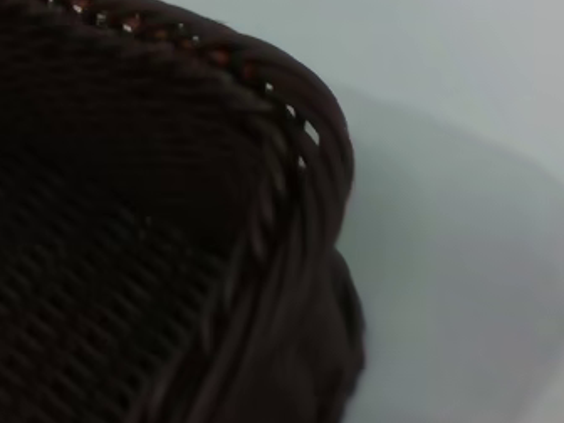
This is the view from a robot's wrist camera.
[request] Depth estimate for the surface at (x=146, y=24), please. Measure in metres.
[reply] 0.246 m.
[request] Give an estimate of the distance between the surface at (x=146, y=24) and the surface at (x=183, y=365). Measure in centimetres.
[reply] 9.8 cm.
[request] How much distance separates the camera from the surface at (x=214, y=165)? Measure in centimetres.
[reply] 26.3 cm.
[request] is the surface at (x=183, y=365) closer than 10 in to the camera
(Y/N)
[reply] Y.
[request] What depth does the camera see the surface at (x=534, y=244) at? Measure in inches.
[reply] 11.1 in.
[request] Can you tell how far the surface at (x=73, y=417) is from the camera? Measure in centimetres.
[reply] 30.4 cm.
